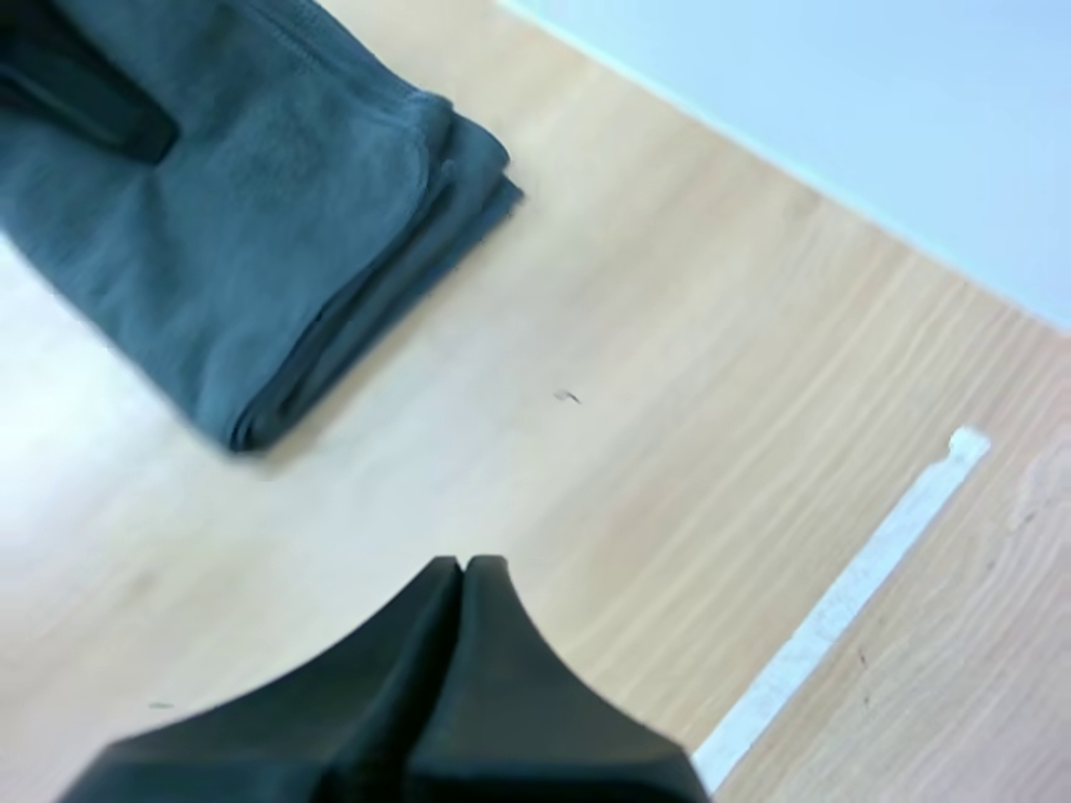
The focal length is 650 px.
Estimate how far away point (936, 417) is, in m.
0.247
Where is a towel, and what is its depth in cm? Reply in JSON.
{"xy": [243, 263], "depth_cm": 29.8}
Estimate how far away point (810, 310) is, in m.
0.269
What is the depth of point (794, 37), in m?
0.318
